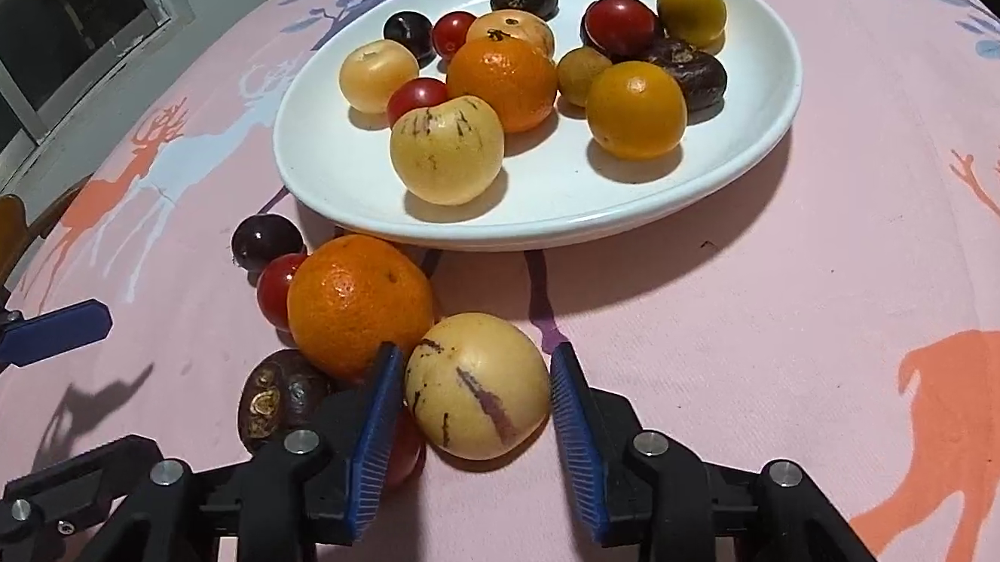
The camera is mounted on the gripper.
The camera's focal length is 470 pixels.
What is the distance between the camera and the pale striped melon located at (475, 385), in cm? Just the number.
10.9
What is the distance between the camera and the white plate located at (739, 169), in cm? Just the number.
12.2
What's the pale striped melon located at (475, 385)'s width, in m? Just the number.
0.037
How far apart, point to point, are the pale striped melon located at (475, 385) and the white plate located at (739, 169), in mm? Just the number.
97
